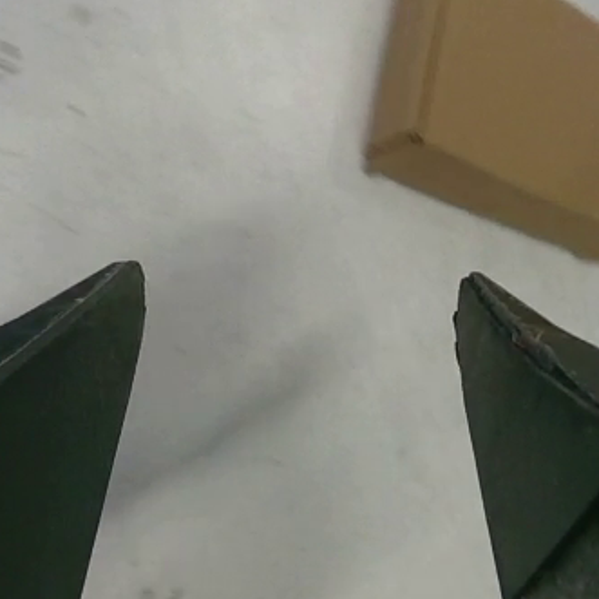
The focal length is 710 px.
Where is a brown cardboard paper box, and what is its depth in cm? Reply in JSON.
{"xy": [523, 114], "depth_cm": 24.2}
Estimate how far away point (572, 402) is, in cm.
8.1
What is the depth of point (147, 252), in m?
0.200
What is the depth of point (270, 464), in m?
0.208
